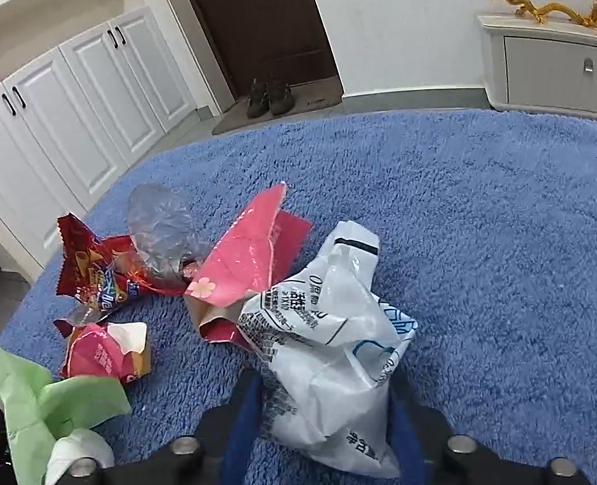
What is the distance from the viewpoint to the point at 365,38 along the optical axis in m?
1.234

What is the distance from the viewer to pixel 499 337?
4.65 inches

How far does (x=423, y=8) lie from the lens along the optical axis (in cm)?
104.4

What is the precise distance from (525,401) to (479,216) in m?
0.100

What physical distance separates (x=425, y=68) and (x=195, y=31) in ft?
4.860

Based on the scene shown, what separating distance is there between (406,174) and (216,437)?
7.33 inches

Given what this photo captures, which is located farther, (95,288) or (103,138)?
(103,138)

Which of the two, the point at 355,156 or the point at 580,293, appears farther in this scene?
the point at 355,156

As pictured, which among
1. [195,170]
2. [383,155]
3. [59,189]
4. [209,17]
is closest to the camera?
[383,155]

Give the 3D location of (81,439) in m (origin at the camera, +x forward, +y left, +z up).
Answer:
(0.117, 0.099, -0.083)

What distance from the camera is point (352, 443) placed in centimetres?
9.0

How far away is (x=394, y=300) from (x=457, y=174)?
0.098 m

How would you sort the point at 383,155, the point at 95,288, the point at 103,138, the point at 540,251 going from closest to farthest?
the point at 540,251
the point at 95,288
the point at 383,155
the point at 103,138

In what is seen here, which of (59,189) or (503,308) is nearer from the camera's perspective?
(503,308)

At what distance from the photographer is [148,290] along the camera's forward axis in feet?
0.646

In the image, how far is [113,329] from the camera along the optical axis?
159mm

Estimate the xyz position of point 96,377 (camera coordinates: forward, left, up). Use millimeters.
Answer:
(142, 100, -61)

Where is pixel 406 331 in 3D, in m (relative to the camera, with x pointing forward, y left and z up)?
(0.105, -0.034, -0.028)

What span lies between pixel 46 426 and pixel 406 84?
59.78 inches

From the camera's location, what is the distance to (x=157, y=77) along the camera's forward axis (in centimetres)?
186.3

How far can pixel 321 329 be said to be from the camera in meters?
0.103

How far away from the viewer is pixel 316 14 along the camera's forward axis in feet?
5.609

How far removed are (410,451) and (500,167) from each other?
180 millimetres
